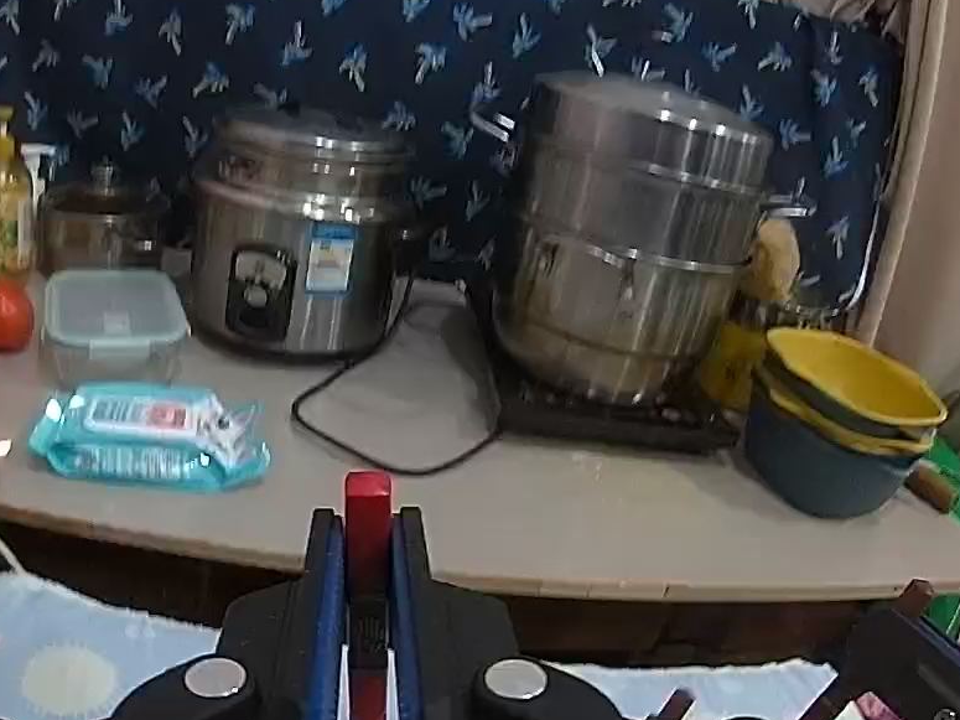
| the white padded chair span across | Not in the image. |
| counter (x, y) | 613,507 |
| steel steamer pot pixel | 638,234 |
| width of the rice cooker | 9 inches. |
